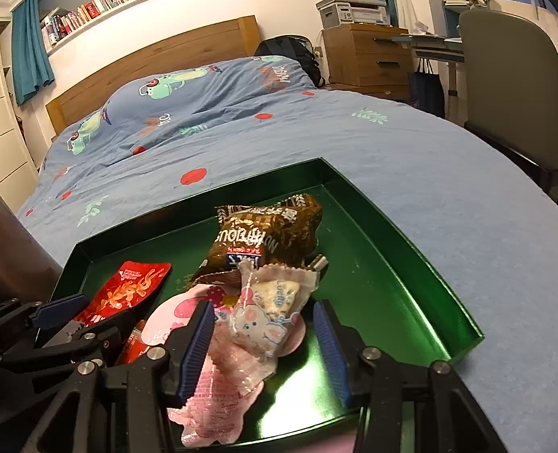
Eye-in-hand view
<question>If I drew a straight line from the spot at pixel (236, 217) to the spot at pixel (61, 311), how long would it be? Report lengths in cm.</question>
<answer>15.5 cm or so.</answer>
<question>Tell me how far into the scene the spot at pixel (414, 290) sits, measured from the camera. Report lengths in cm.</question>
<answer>It's 13.7 cm away.</answer>
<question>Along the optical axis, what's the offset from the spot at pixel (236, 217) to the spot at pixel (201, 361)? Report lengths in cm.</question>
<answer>Depth difference is -7.4 cm.</answer>
